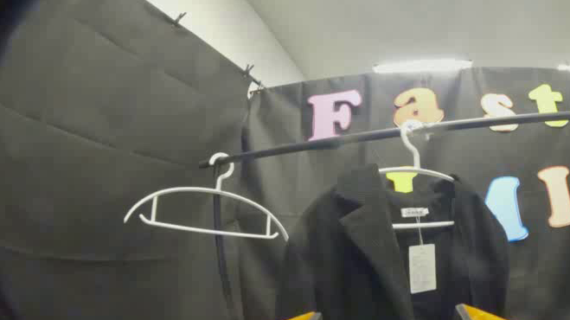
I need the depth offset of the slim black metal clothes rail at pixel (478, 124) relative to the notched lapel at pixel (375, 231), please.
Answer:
approximately 3.1 inches
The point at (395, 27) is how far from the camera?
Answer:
approximately 93.8 inches
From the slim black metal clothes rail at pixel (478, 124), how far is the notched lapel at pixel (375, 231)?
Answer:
approximately 11.5 inches
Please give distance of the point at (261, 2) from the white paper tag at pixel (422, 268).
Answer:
approximately 114.2 inches
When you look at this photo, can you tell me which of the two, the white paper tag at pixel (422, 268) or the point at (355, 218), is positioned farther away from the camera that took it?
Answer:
the white paper tag at pixel (422, 268)
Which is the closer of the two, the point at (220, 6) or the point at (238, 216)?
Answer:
the point at (238, 216)
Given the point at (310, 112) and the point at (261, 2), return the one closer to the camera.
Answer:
the point at (310, 112)
